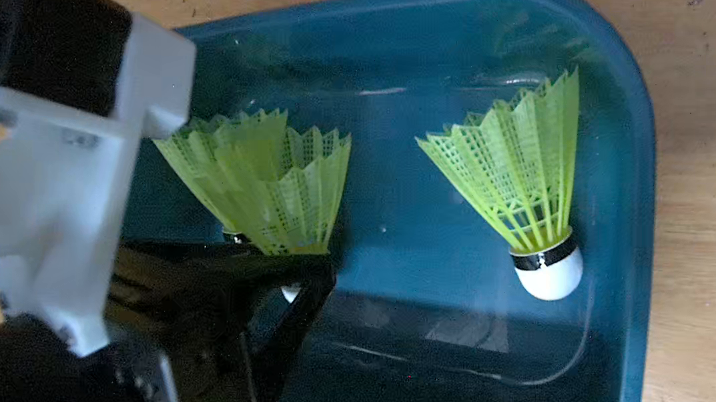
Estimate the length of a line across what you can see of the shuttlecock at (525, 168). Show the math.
Physical span: about 7.5 cm
Edge pixels: (495, 102), (578, 282)
Span in the image = sqrt((578 - 495)^2 + (282 - 102)^2) = 198 px
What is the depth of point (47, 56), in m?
0.113
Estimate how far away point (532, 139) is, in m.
0.150
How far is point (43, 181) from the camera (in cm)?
12.1
